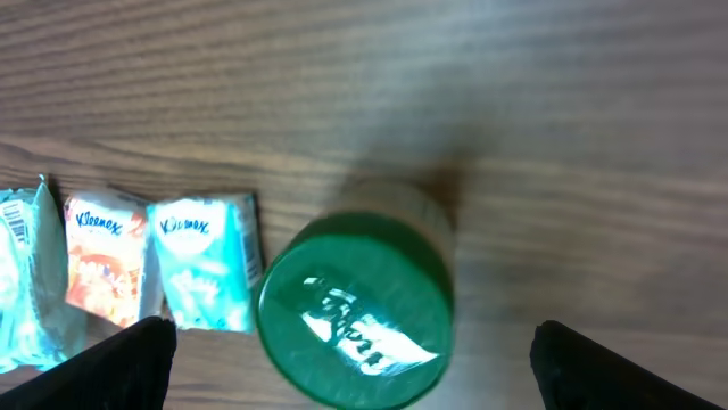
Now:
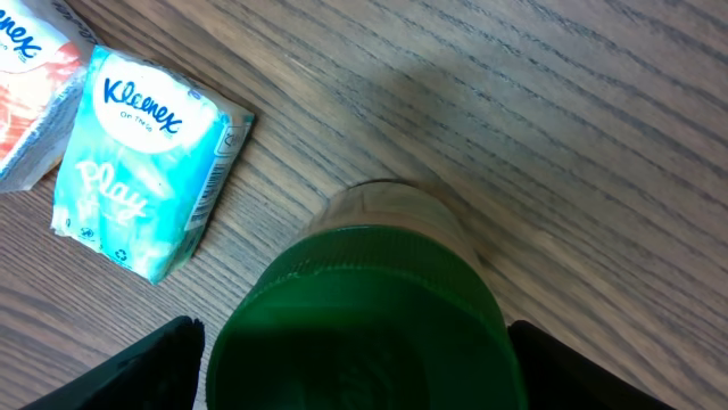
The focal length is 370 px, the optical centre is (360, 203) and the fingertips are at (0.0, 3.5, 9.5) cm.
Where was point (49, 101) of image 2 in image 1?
[141, 252]
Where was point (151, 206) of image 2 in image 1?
[220, 282]
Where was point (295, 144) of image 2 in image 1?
[286, 196]
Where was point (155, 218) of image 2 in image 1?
[226, 288]
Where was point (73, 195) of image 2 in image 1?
[177, 300]
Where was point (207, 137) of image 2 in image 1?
[227, 223]
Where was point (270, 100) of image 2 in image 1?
[257, 179]
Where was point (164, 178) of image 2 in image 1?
[218, 261]
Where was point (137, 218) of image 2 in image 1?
[216, 294]
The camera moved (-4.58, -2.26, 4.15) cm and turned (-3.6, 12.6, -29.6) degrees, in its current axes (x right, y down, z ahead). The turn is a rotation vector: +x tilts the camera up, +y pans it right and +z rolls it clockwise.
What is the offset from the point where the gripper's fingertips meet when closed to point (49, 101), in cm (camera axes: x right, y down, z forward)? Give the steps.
Same point in image 1: (141, 252)
Lens distortion: small
Without the rotation = (141, 252) rotated by (3.6, -12.6, 29.6) degrees = (26, 78)
Shift in x = 26 - 49 = -23 px
Pixels from centre = 26 - 360 = -334 px
Depth = (focal length × move right - pixels from centre × move ahead) / shift = (370 × (-4.58) - (-334) × 4.15) / (-23) = (-1694.6 - (-1386.1)) / (-23) = -308.5 / (-23) = 13.4 cm
Right of the camera ≈ -11.4 cm
Down from the camera ≈ -3.7 cm
From the fingertips = (right, down, depth) - fingertips = (-11.4, -3.7, 13.4) - (0.0, 3.5, 9.5) = (-11.4, -7.2, 3.9) cm
Would closing now pinch that exact spot? no
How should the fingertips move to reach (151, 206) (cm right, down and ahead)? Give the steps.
Same point in image 1: (220, 282)
Lens distortion: small
Without the rotation = (220, 282) rotated by (3.6, -12.6, 29.6) degrees = (103, 156)
Shift in y = 156 - 206 = -50 px
Pixels from centre = 156 - 203 = -47 px
Depth = (focal length × move down - pixels from centre × move ahead) / shift = (370 × (-2.26) - (-47) × 4.15) / (-50) = (-836.2 - (-195.05)) / (-50) = -641.15 / (-50) = 12.8 cm
Right of the camera = (x - centre x) × depth / focal length = (151 - 360) × 12.8 / 370 = -7.2 cm
Down from the camera = (y - centre y) × depth / focal length = (206 - 203) × 12.8 / 370 = 0.1 cm
From the fingertips = (right, down, depth) - fingertips = (-7.2, 0.1, 12.8) - (0.0, 3.5, 9.5) = (-7.2, -3.4, 3.3) cm
Would closing now pinch that exact spot? no
